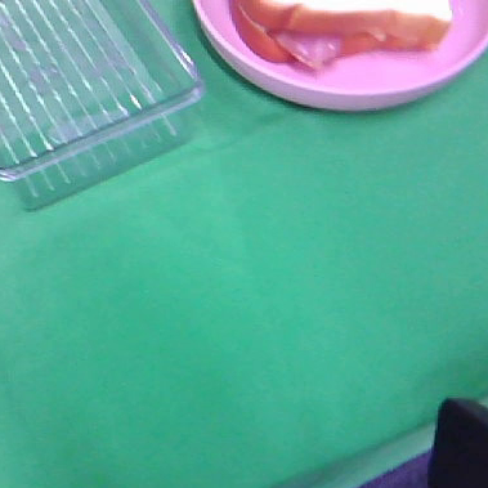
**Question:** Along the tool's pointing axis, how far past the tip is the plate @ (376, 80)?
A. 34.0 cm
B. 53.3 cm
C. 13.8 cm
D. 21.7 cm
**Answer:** A

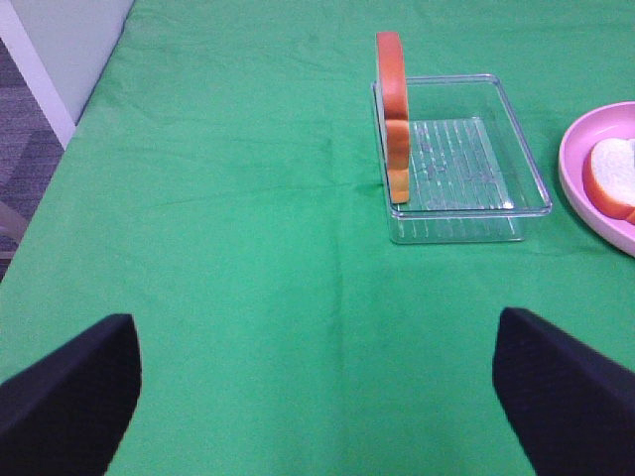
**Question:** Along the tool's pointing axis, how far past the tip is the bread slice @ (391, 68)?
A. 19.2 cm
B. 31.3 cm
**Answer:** B

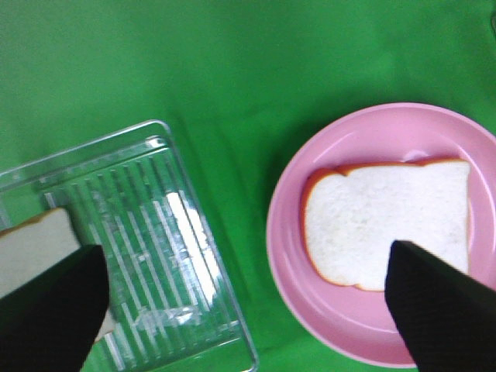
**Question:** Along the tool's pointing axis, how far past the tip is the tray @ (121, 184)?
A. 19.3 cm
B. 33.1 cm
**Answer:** A

